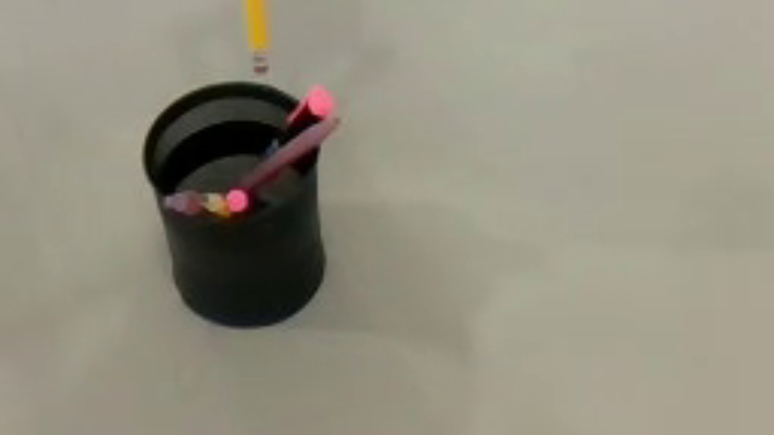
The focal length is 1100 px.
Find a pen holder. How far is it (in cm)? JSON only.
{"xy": [246, 270], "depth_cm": 52.8}
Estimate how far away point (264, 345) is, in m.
0.569
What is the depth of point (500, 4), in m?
0.674
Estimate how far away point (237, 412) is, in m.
0.552
